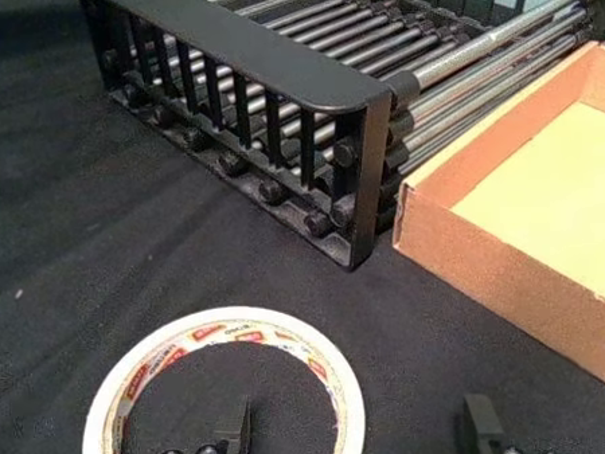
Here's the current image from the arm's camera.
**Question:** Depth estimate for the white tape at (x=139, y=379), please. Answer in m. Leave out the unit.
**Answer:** 0.196

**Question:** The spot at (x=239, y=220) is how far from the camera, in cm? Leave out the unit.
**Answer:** 26.5

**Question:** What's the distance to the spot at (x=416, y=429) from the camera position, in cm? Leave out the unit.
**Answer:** 18.1

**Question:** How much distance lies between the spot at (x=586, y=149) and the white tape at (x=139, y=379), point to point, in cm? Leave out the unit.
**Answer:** 27.1

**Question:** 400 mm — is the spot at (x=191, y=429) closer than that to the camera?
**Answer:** yes

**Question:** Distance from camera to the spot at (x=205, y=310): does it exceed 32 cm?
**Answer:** no

